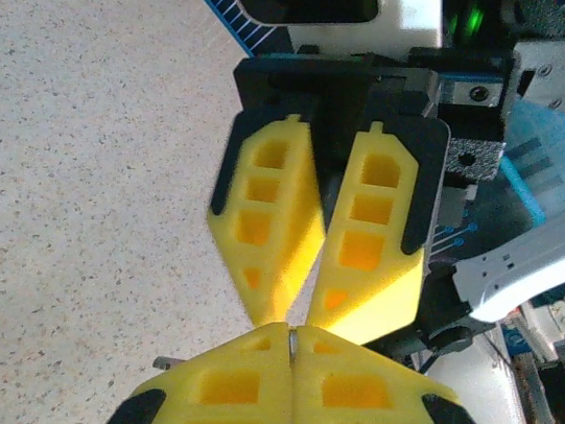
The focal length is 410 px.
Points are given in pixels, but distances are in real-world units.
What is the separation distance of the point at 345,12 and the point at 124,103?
1.105 feet

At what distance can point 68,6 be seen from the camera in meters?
0.40

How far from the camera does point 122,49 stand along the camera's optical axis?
0.43 m

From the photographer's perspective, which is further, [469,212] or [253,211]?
[469,212]

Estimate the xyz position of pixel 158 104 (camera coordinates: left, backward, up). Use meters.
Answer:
(0.135, -0.438, 0.116)

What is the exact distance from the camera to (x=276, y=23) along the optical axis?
126mm

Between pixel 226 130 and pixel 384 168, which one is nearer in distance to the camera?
pixel 384 168

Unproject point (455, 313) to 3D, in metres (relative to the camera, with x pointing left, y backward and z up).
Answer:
(-0.195, -0.457, -0.114)

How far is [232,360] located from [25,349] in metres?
0.23

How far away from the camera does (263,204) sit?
0.392ft

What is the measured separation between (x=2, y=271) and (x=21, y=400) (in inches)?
3.03

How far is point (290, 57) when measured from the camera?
0.14 m

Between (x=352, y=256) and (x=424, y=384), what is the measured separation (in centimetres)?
4.7

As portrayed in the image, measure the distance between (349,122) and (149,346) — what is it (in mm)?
241

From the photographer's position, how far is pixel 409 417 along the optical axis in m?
0.06

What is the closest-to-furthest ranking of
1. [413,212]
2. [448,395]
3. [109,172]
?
[448,395]
[413,212]
[109,172]

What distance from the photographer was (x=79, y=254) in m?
0.29

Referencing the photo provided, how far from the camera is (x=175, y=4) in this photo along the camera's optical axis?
573mm

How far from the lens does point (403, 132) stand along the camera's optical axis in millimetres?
115

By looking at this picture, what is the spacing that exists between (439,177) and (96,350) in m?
0.25

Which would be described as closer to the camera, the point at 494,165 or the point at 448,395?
the point at 448,395

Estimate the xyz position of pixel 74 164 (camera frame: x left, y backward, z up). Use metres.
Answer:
(0.166, -0.324, 0.038)

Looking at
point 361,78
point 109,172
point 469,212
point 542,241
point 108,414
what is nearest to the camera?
point 361,78
